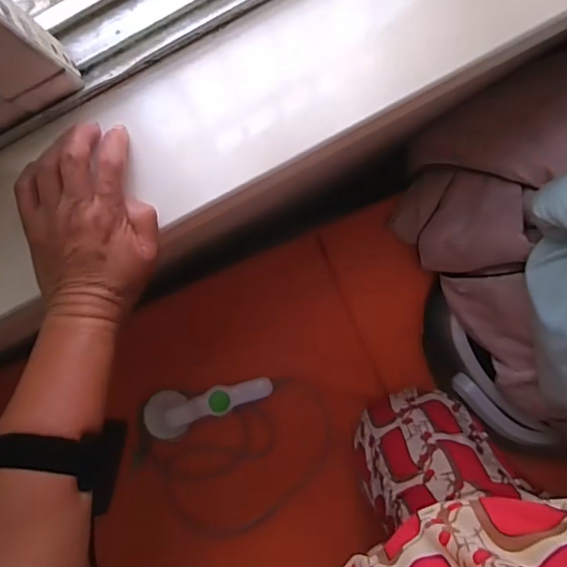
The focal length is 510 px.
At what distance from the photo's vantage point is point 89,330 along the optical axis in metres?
0.37

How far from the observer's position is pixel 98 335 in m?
0.37

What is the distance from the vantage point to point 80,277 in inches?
14.65

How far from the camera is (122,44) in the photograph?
38.3cm

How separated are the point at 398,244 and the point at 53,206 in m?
0.50

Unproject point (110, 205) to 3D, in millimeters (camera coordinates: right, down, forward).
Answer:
(-124, -56, 366)

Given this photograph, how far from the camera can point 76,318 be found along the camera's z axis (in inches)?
14.38

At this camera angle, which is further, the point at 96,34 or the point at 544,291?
the point at 544,291

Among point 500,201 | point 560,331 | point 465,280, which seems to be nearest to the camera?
point 560,331

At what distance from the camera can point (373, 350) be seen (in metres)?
0.78

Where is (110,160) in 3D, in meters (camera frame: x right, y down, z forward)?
(-0.122, -0.087, 0.361)

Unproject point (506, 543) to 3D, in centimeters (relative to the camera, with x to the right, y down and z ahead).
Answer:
(12.2, 14.2, 27.9)

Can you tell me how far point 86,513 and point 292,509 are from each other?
0.57m

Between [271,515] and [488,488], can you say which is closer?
[488,488]

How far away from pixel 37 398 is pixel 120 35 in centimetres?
27.1

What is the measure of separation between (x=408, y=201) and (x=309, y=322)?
236mm

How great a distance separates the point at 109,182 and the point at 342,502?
64.8cm

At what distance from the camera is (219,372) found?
0.82 m

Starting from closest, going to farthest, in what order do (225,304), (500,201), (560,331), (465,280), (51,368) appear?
(51,368), (560,331), (500,201), (465,280), (225,304)

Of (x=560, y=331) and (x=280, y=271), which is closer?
(x=560, y=331)

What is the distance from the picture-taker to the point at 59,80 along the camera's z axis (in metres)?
0.35

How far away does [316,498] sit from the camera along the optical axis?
82.4cm

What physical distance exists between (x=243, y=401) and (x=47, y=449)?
47.3cm
